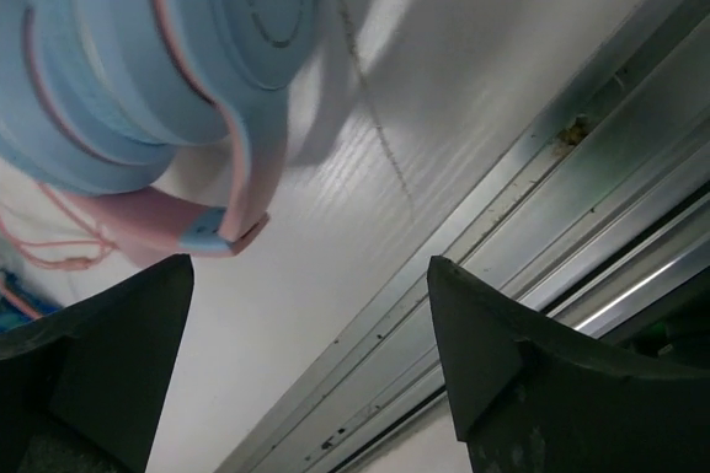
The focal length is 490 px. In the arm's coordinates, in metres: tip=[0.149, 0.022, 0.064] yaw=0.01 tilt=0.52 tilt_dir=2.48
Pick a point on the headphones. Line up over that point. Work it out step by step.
Headphones: at (144, 49)
Where the gripper would land: (373, 182)
Gap right in the image ≈ -0.038 m
Gap up in the image ≈ 0.064 m
Image right, in the arm's axes = (cos(yaw), sin(yaw)) = (cos(0.01), sin(0.01)) = (1.000, 0.010)
Image up, in the arm's axes = (-sin(yaw), cos(yaw)) = (-0.010, 1.000)
Move = gap right × image right + gap up × image up = -0.038 × (1.000, 0.010) + 0.064 × (-0.010, 1.000) = (-0.039, 0.064) m
Target = tip + move = (0.149, 0.022) + (-0.039, 0.064) = (0.110, 0.086) m
Length of the move = √((-0.039)² + 0.064²) = 0.075 m
Lined up to begin with (within 0.02 m)? 0.075 ≥ 0.02, so no
